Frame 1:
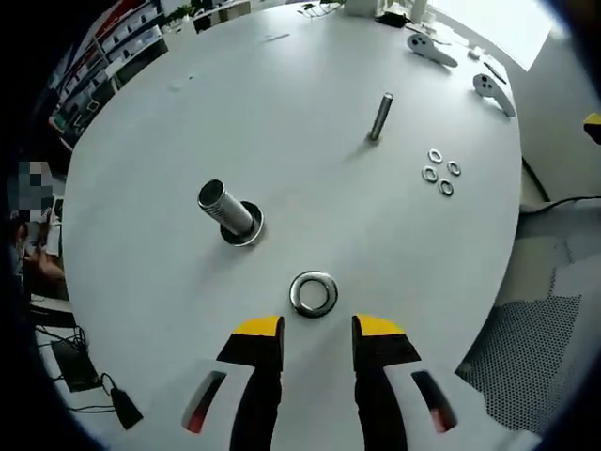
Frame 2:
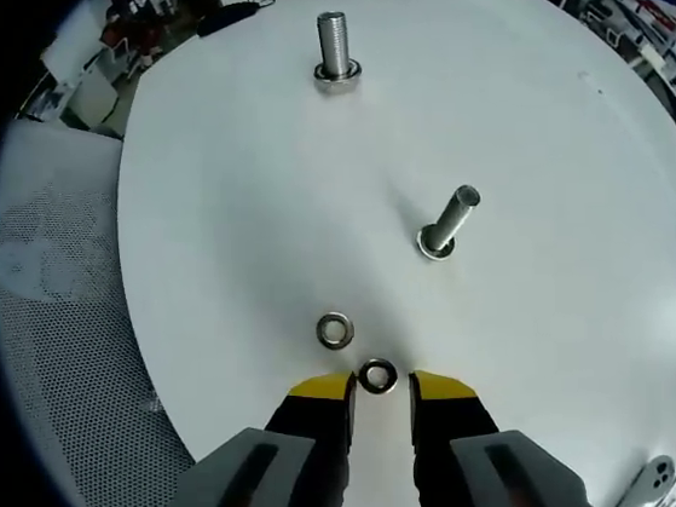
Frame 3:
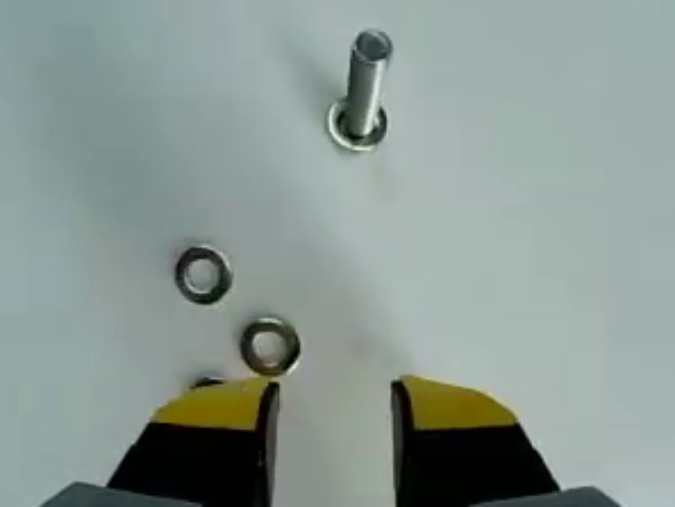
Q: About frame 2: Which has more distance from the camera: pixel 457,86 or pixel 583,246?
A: pixel 457,86
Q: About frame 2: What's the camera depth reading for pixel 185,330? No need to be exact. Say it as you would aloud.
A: fourteen centimetres
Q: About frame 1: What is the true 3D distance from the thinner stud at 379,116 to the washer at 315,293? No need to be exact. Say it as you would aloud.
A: sixteen centimetres
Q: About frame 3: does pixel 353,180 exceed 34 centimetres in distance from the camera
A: nope
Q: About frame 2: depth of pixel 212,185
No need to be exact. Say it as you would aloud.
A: seventeen centimetres
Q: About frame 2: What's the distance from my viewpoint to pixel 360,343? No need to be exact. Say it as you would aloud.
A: thirteen centimetres
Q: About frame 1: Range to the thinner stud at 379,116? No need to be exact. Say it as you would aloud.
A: fifteen centimetres
